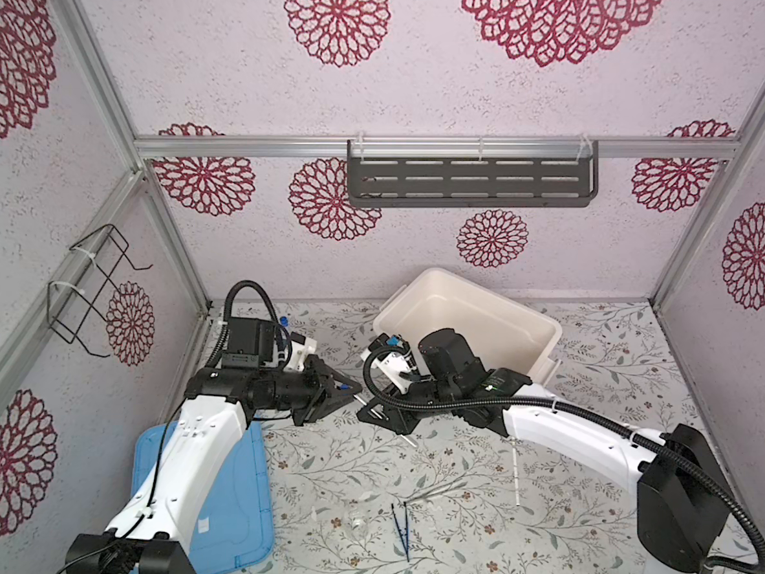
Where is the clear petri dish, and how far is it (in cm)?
(357, 524), 87.8 cm
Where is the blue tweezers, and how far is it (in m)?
(403, 530), 0.868 m
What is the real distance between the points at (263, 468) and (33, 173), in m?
0.616
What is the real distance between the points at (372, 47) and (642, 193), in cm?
64.5
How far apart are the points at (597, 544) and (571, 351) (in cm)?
45.5
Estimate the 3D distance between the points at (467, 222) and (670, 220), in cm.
46.8
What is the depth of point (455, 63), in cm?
84.6
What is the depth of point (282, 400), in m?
0.682
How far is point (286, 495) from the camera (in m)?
0.916
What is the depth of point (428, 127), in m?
0.936
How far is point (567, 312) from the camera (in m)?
1.230
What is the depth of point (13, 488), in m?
0.687
